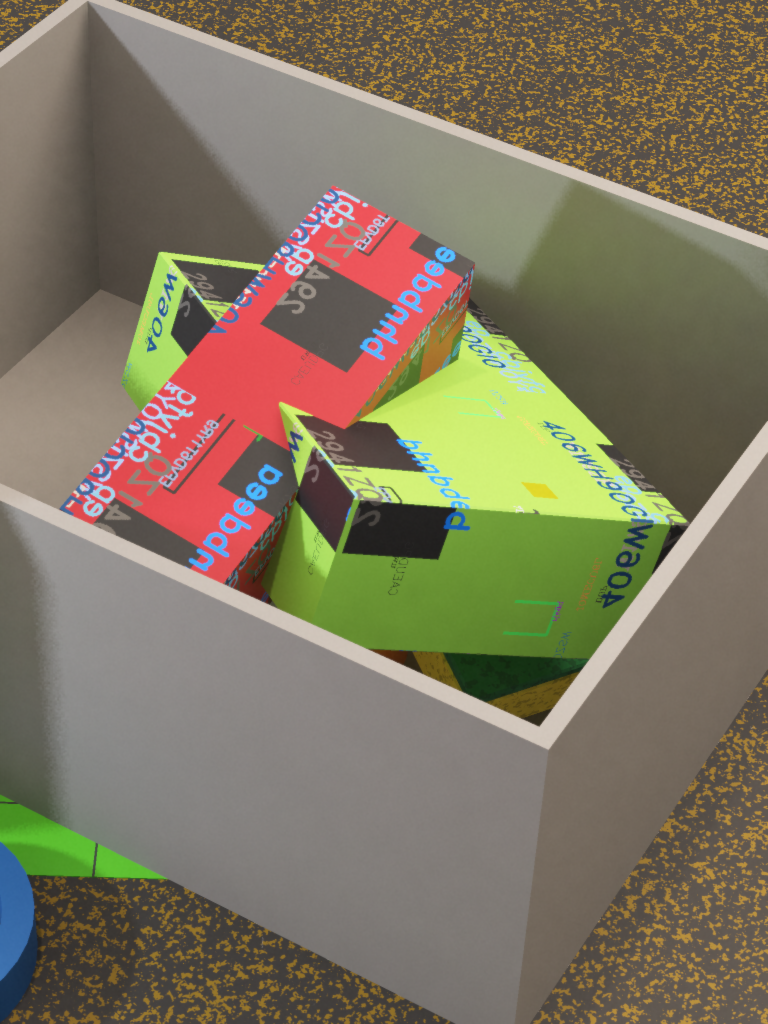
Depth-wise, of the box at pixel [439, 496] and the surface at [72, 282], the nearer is the box at pixel [439, 496].
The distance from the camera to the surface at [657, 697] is 0.966 meters.
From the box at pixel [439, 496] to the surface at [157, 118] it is 0.333 meters.
